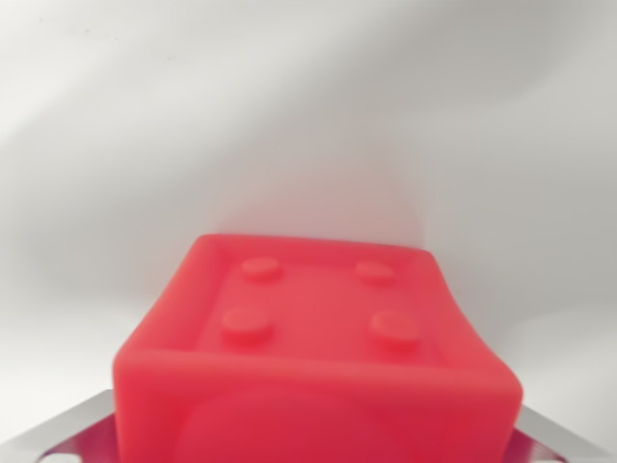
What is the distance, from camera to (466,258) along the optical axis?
0.114 m

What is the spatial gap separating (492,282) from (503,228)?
0.53 inches

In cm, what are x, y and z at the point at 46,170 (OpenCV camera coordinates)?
(-5.9, -1.4, 10.8)

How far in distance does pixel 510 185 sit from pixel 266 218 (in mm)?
55

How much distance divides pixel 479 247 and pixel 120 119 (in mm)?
84

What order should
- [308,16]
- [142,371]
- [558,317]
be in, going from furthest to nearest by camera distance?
[558,317]
[308,16]
[142,371]

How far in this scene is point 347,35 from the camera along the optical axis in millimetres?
99

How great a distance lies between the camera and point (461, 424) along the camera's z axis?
70 millimetres

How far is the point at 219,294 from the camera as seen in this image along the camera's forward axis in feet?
0.278

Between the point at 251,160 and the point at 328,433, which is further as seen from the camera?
the point at 251,160

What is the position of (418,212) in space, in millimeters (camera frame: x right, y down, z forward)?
(23, -5, 111)

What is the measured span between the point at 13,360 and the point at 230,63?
0.091 m

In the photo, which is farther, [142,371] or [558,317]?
[558,317]

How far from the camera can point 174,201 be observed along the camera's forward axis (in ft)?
0.361

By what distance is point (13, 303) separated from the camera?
0.118 metres

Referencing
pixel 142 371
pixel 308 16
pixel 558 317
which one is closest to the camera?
pixel 142 371

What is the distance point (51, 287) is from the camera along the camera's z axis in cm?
11.7

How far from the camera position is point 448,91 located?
103mm

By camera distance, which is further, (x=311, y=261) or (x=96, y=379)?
(x=96, y=379)

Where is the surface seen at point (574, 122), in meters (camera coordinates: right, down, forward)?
(0.055, -0.024, 0.105)

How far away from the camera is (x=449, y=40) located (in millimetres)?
100

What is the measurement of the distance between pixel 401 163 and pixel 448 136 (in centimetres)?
1.1
